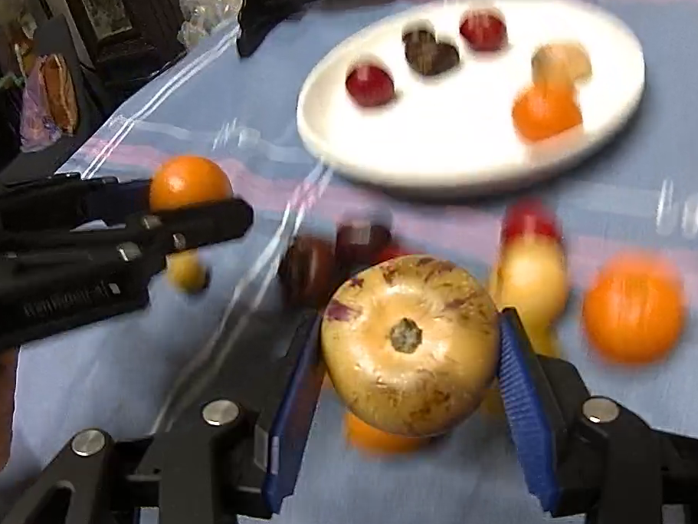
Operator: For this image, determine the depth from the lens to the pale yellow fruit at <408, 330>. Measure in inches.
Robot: 4.1 in.
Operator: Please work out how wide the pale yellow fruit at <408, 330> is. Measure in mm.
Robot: 42 mm.
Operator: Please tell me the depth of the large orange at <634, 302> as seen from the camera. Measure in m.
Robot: 0.164 m.
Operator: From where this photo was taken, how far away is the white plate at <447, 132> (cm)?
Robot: 31.9 cm.
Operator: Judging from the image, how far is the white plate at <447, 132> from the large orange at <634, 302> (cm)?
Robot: 18.8 cm.
